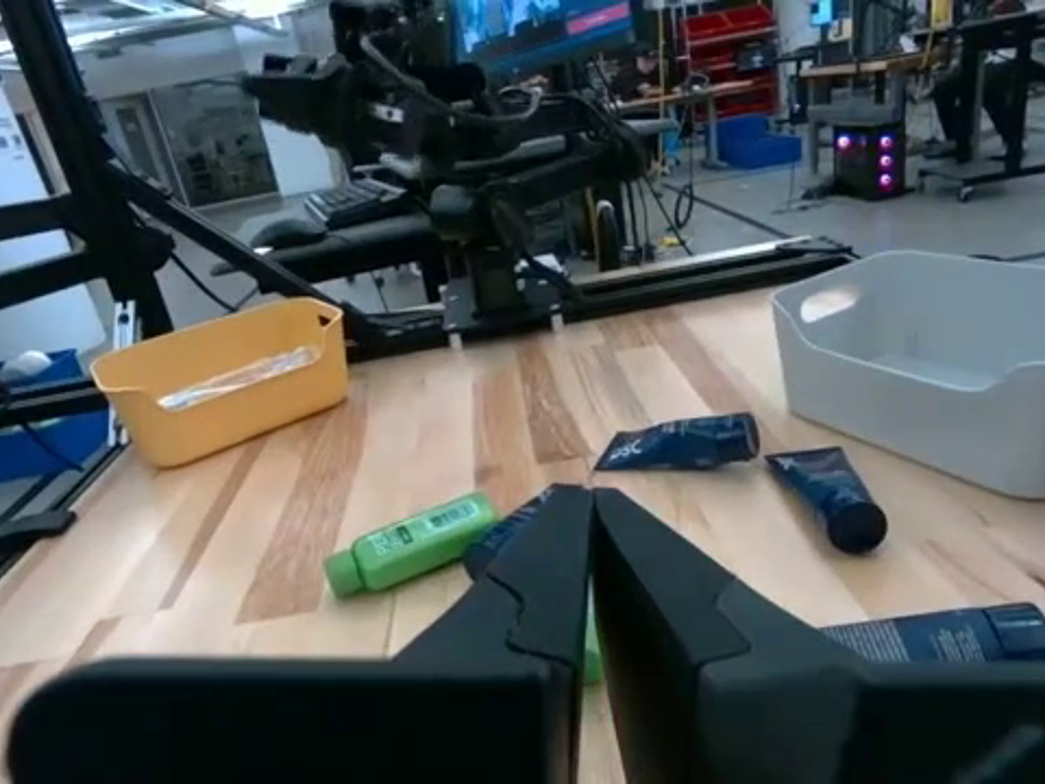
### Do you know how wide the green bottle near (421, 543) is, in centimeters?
3.1 centimeters.

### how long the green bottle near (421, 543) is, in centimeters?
9.9 centimeters.

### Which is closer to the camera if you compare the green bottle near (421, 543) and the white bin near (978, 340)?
The green bottle.

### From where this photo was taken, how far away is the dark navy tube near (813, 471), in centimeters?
38.8 centimeters.

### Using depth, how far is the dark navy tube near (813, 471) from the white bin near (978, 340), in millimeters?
205 millimeters.

